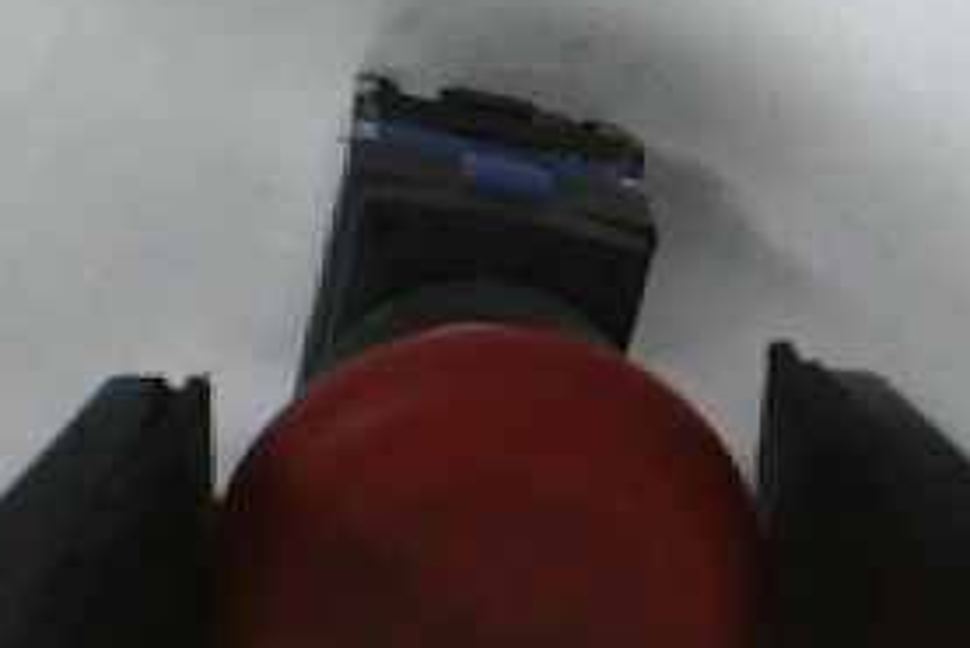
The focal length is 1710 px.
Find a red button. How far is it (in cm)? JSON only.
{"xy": [488, 541], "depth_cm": 11.6}
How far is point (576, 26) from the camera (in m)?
0.186
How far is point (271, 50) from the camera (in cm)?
18.4
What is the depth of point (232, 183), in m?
0.187
